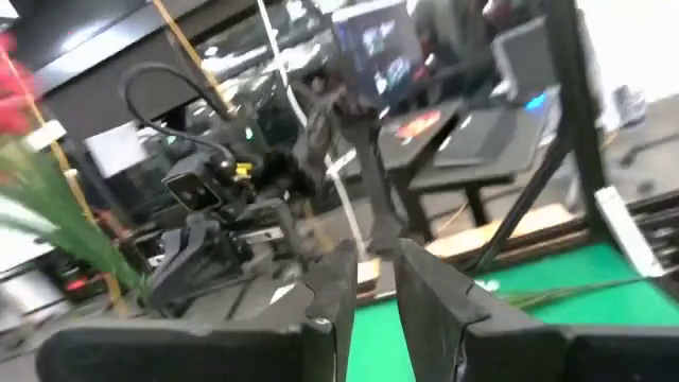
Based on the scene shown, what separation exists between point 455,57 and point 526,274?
322.5 centimetres

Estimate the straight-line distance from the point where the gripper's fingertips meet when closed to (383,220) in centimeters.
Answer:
56.1

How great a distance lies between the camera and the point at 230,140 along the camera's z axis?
0.36 meters

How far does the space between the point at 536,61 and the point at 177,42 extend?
299.0 centimetres

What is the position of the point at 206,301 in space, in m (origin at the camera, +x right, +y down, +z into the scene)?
(-1.201, 0.945, 3.023)

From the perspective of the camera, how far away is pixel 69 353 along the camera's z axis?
36 millimetres

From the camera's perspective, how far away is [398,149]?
1199 millimetres

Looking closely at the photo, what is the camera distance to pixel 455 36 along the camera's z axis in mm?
3318

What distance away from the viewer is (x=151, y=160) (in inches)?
134.85

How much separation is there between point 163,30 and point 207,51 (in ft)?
1.32

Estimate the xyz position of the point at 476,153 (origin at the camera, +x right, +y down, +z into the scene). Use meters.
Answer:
(0.404, -0.124, 1.032)

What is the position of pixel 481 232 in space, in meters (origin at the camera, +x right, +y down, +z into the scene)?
(0.320, 0.088, 0.794)

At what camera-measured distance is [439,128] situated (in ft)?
4.04

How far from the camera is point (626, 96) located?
85.22 inches

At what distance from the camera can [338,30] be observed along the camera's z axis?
3.368 feet

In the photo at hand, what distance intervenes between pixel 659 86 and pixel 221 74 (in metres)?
3.72

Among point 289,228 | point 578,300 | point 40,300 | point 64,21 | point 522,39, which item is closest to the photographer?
point 289,228

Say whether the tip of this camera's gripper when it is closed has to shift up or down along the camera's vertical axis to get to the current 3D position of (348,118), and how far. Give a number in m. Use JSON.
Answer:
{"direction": "up", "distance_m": 0.159}

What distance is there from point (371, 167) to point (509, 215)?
27.3cm

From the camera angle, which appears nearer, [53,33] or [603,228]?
[603,228]

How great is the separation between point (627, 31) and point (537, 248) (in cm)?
282.6

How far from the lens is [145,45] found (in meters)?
3.18

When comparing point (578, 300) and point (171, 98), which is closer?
point (578, 300)

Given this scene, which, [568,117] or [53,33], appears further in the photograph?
[53,33]

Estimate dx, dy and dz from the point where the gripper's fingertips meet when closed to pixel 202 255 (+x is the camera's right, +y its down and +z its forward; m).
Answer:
(-0.127, 0.031, 0.177)

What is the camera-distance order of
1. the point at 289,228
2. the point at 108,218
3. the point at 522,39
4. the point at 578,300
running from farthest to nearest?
1. the point at 108,218
2. the point at 522,39
3. the point at 578,300
4. the point at 289,228

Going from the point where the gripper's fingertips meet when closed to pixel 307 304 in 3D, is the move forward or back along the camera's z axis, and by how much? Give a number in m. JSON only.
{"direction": "back", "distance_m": 0.044}
